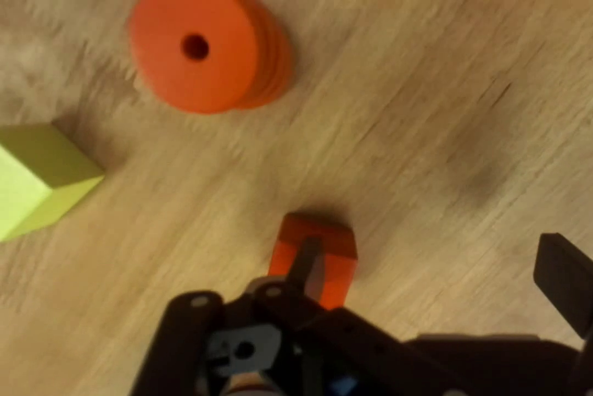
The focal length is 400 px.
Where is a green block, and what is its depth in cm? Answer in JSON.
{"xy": [50, 175], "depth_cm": 14.5}
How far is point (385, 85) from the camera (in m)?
0.159
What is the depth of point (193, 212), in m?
0.178
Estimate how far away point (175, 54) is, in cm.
11.3
